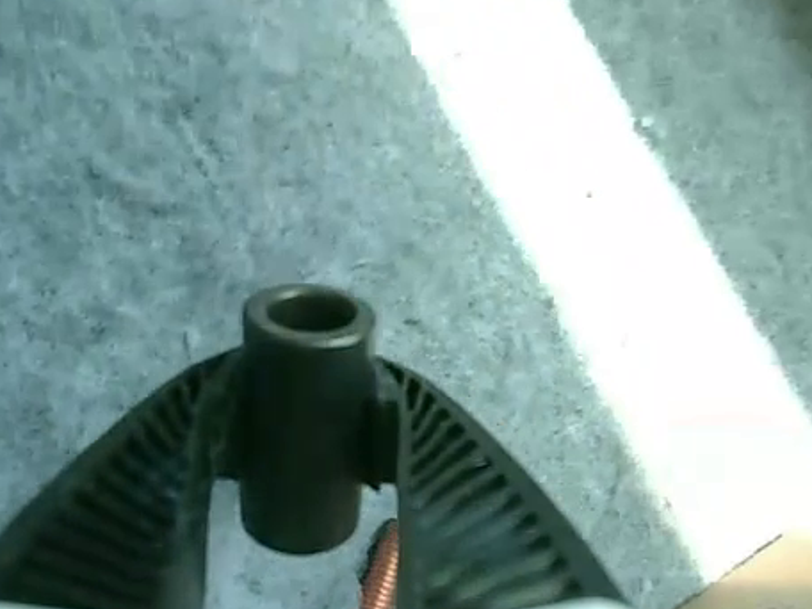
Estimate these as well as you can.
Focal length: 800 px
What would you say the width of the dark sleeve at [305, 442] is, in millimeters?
Approx. 21 mm
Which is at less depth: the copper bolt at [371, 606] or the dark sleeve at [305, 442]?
The dark sleeve
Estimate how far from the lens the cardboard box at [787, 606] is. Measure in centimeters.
Approx. 21 cm
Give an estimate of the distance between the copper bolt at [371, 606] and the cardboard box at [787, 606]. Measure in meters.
Approx. 0.11 m
